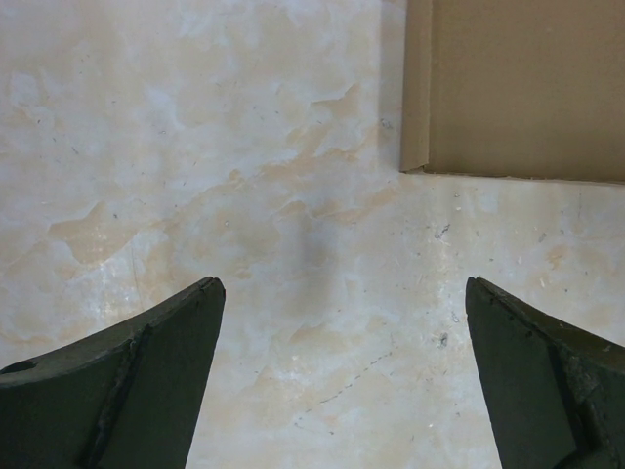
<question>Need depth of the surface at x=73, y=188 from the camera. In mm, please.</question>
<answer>225 mm, roughly.</answer>
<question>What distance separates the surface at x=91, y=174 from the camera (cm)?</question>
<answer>22.5 cm.</answer>
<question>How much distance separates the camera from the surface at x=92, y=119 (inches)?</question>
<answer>About 8.8 in from the camera.</answer>
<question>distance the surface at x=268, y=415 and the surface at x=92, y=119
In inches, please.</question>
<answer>Close to 7.2 in.</answer>
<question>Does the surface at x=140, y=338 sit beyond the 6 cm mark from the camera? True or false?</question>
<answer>true</answer>
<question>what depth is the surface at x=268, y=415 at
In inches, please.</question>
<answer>9.4 in from the camera.</answer>
